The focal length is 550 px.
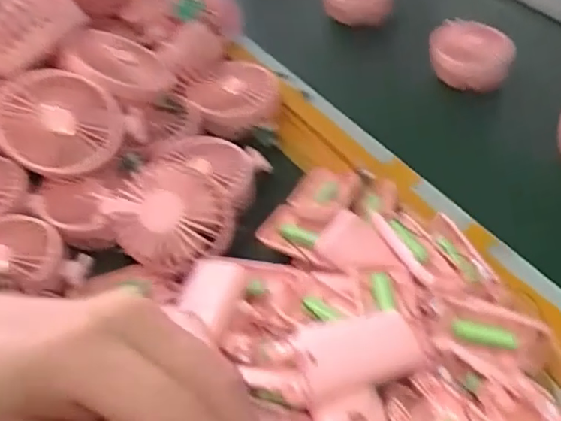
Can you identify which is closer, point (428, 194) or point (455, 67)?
point (428, 194)

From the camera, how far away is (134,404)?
7.37 inches

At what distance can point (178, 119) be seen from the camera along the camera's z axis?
0.596 m

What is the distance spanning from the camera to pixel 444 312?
0.401 metres

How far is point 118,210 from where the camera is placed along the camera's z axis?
0.481 metres

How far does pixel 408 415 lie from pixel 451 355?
0.170ft

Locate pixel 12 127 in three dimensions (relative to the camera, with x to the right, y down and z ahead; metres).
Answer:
(-0.208, -0.065, 0.515)

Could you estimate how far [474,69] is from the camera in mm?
604

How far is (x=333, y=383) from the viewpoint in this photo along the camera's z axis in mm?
333

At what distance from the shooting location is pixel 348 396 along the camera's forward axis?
0.335 metres

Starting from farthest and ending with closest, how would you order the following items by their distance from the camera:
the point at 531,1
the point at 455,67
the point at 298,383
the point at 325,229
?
the point at 531,1 > the point at 455,67 > the point at 325,229 > the point at 298,383

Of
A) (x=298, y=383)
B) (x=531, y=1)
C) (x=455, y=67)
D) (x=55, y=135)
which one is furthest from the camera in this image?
(x=531, y=1)

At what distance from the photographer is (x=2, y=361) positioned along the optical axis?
0.211 metres

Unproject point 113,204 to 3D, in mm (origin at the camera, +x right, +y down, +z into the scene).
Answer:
(-127, -2, 488)

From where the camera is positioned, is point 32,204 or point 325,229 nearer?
point 325,229

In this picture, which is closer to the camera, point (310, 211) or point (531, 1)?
point (310, 211)

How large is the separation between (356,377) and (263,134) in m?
0.326

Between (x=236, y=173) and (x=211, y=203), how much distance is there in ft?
0.270

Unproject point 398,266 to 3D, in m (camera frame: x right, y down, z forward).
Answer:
(0.096, 0.045, 0.424)

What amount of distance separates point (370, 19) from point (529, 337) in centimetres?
50.8

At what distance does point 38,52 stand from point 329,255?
0.308 m

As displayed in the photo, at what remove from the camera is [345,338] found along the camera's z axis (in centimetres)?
35.6

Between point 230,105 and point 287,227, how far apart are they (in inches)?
6.78
